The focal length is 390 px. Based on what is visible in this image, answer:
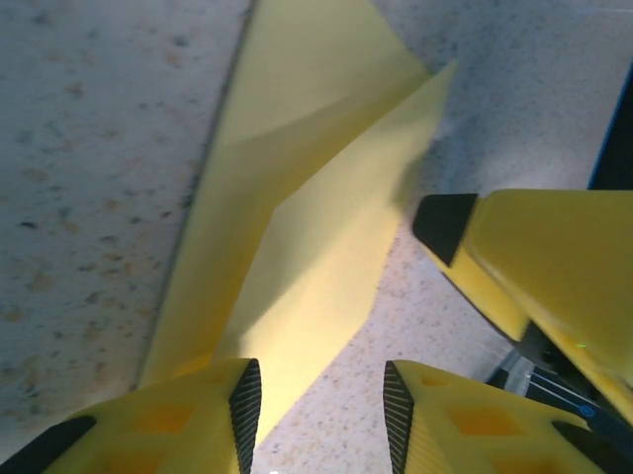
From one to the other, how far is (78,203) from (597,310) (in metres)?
0.095

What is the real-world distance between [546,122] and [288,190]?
0.229 meters

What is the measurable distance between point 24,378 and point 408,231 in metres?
0.135

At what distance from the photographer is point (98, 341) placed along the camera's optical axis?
8.0 centimetres

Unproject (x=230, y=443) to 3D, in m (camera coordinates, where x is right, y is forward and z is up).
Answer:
(-0.015, 0.068, -0.037)

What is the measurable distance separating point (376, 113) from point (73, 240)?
0.297 feet

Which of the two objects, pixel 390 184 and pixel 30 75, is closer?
pixel 30 75

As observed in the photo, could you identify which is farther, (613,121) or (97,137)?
(613,121)

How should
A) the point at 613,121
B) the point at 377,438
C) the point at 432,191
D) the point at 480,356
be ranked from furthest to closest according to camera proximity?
the point at 613,121
the point at 480,356
the point at 377,438
the point at 432,191

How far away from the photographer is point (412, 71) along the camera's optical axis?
12.8cm

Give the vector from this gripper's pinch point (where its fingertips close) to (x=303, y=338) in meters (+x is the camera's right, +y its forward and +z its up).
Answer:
(-0.006, 0.040, -0.001)

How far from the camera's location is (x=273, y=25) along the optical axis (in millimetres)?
85

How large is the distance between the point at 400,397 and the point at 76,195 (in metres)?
0.072

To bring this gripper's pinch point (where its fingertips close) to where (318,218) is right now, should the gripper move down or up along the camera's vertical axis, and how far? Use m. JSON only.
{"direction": "up", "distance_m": 0.040}

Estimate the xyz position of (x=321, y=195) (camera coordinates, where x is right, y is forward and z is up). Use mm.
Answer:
(2, 115, 12)

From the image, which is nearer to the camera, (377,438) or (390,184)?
(390,184)

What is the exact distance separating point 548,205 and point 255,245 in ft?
0.226

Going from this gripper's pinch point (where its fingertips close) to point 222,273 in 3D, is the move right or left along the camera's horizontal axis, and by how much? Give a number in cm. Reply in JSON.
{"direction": "left", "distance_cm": 2.5}

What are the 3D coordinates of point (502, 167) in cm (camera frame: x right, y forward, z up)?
(10.8, 22.2, 4.0)

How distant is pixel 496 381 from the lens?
16.23 inches

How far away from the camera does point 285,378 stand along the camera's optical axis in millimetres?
132

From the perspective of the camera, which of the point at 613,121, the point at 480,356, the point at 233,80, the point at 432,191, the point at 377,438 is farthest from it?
the point at 613,121

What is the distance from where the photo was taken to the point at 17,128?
5.9cm

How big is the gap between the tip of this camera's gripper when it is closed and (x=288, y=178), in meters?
0.052

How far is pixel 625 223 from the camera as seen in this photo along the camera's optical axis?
68mm

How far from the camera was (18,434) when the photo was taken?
7.5 centimetres

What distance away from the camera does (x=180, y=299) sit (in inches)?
3.60
